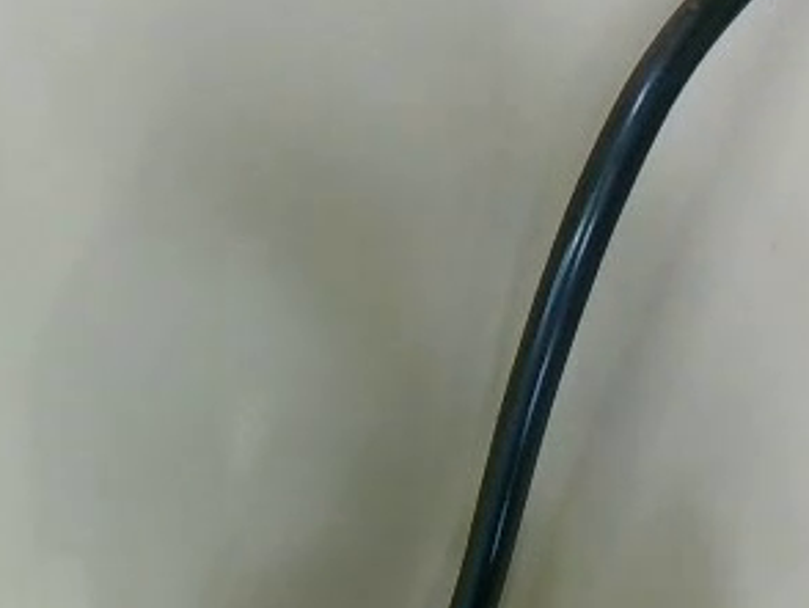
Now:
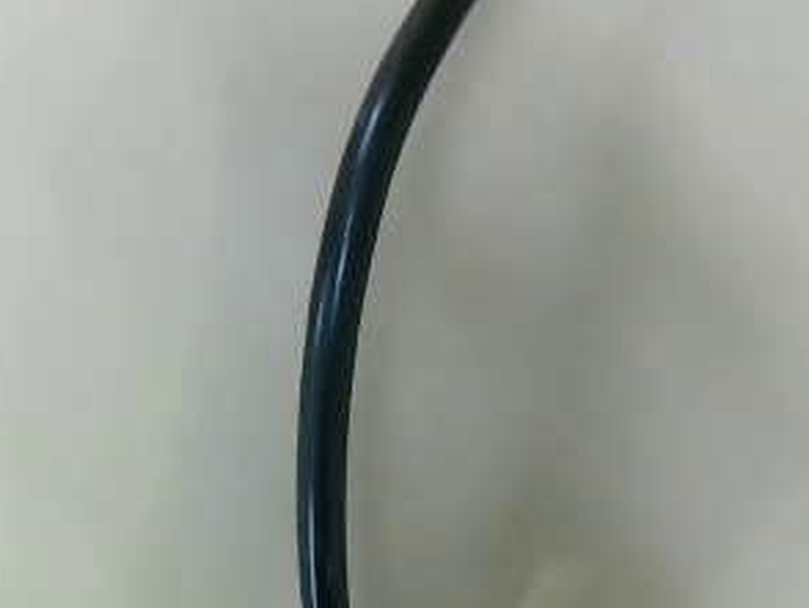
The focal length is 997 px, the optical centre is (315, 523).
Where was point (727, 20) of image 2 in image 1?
out of view
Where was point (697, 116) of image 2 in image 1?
out of view
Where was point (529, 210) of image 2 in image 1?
out of view
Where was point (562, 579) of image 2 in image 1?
out of view
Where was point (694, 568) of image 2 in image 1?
out of view
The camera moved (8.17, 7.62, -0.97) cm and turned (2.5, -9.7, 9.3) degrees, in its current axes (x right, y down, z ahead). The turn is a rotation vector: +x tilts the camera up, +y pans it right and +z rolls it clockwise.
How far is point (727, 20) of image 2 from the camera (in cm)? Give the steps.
Same point in image 1: out of view, so can't triangulate
Depth by eye ≈ 14.0 cm
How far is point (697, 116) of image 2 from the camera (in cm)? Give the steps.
Same point in image 1: out of view, so can't triangulate
Depth by eye ≈ 14.6 cm
